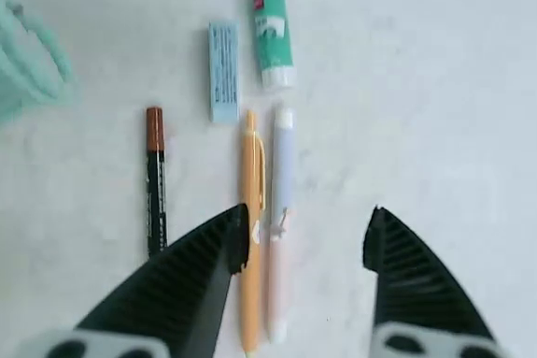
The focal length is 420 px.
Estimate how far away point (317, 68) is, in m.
0.28
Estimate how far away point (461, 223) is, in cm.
29.5
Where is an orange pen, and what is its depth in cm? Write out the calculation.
Location: (253, 153)
Endpoints: (252, 353), (254, 113)
Size in pixels = sqrt((254 - 252)**2 + (353 - 113)**2) = 240 px
True size ~ 14.9 cm
Depth = focal length * true size / size in pixels = 420 * 14.9 / 240 = 26.1 cm
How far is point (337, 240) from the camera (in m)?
0.28
